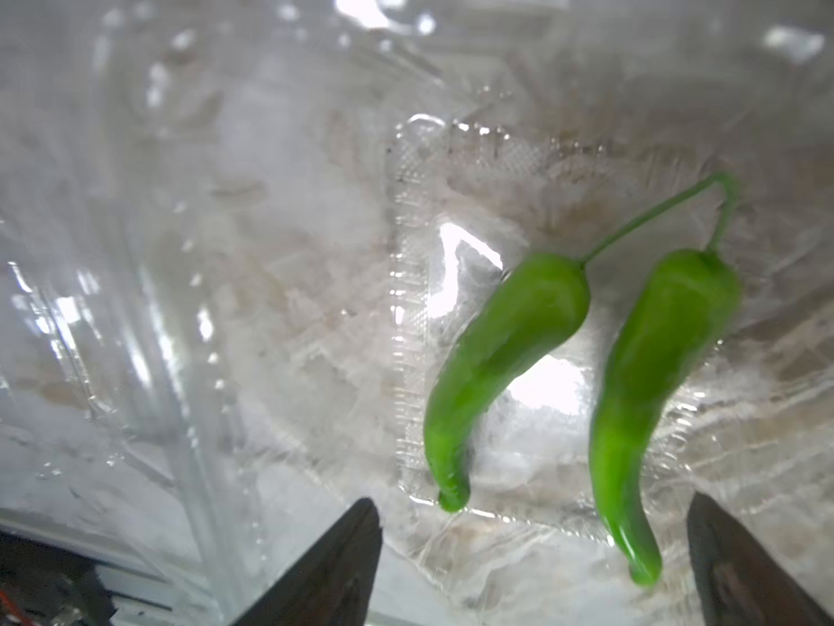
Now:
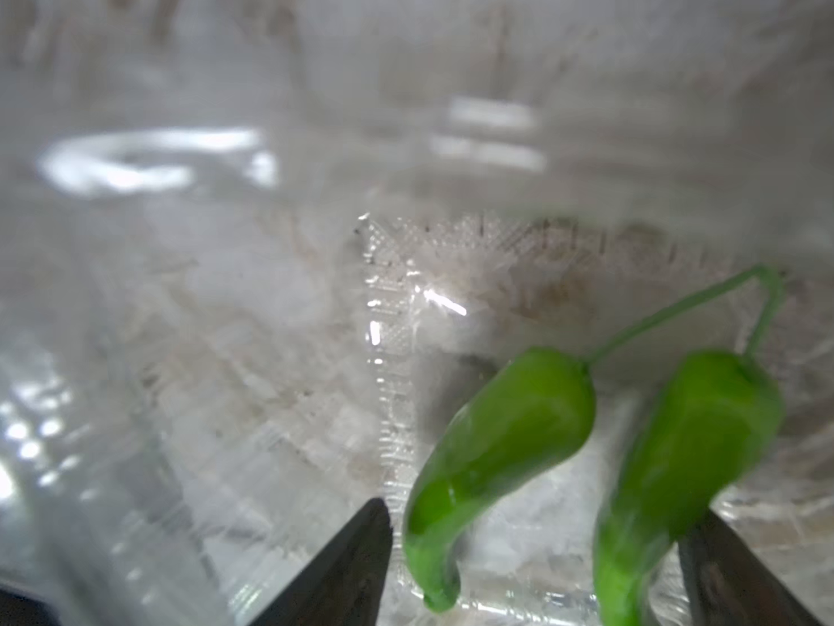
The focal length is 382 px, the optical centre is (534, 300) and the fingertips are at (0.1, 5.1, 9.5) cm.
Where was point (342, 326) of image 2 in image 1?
[388, 246]
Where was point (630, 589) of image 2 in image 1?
[624, 453]
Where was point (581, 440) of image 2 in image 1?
[577, 324]
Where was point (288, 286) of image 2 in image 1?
[344, 208]
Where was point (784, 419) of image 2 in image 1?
[756, 324]
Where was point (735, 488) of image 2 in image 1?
[717, 389]
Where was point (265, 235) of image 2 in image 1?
[328, 162]
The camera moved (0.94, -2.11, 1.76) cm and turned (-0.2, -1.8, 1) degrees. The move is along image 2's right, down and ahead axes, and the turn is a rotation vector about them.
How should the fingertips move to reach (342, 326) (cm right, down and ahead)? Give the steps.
Same point in image 1: (388, 246)
Lens distortion: small
Corrected for the turn = (388, 246) rotated by (0.2, 1.8, -1) degrees = (401, 248)
Shift in y = 248 - 326 = -78 px
Pixels from centre = 248 - 300 = -52 px
Depth = (focal length * move down - pixels from centre * move ahead) / shift = (382 * (-2.11) - (-52) * 1.76) / (-78) = (-806.02 - (-91.52)) / (-78) = -714.5 / (-78) = 9.2 cm
Right of the camera = (x - centre x) * depth / focal length = (342 - 534) * 9.2 / 382 = -4.6 cm
Down from the camera = (y - centre y) * depth / focal length = (326 - 300) * 9.2 / 382 = 0.6 cm
Offset = (right, down, depth) - fingertips = (-4.6, 0.6, 9.2) - (0.1, 5.1, 9.5) = (-4.7, -4.5, -0.3) cm
Would closing now pinch that exact spot? no
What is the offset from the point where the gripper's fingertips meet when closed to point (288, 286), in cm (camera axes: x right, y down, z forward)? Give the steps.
Same point in image 1: (344, 208)
Lens distortion: small, but non-square pixels can throw off triangulation
Estimated depth ~ 9.7 cm
Right of the camera = (x - centre x) * depth / focal length = (288 - 534) * 9.7 / 382 = -6.2 cm
Down from the camera = (y - centre y) * depth / focal length = (286 - 300) * 9.7 / 382 = -0.4 cm
Offset = (right, down, depth) - fingertips = (-6.2, -0.4, 9.7) - (0.1, 5.1, 9.5) = (-6.3, -5.5, 0.2) cm
Would closing now pinch that exact spot? no
